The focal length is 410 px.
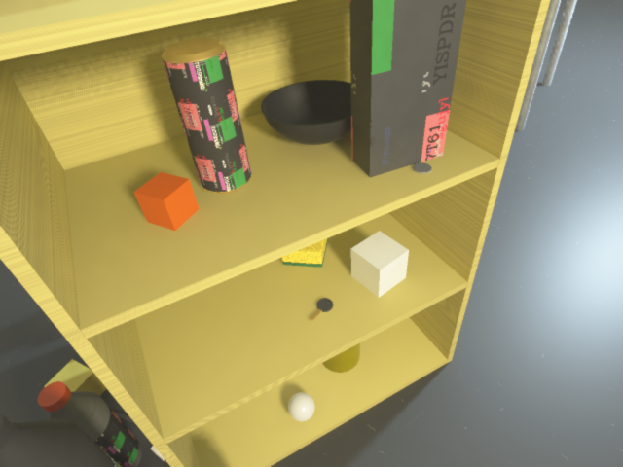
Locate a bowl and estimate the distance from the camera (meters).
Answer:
(311, 110), 0.513 meters

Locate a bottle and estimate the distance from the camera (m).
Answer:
(92, 421), 0.493 m

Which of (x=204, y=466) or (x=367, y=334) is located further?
(x=204, y=466)

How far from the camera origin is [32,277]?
25.2cm

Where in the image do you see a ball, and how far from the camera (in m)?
(301, 407), 0.584 m

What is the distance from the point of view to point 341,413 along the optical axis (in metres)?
0.612

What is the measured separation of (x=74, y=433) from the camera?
0.385 metres

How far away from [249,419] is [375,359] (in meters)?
0.221

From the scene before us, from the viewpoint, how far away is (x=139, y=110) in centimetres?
47.0

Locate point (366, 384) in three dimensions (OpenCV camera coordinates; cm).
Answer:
(8.7, 24.0, 64.2)

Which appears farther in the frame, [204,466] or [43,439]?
[204,466]

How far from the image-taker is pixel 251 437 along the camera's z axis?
595 millimetres

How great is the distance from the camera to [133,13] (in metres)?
0.200

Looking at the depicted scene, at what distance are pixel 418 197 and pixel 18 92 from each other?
0.403 metres

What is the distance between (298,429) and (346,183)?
0.395 m

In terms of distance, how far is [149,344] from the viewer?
504 millimetres

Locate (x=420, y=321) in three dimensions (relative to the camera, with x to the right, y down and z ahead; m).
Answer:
(0.188, 0.152, 0.701)

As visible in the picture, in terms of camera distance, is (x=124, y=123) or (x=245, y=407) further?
(x=245, y=407)

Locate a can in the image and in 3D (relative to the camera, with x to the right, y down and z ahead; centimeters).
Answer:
(208,112), at (-8.8, -10.4, 34.7)

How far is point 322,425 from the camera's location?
1.967 ft

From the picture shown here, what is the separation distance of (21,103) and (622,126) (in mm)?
1453
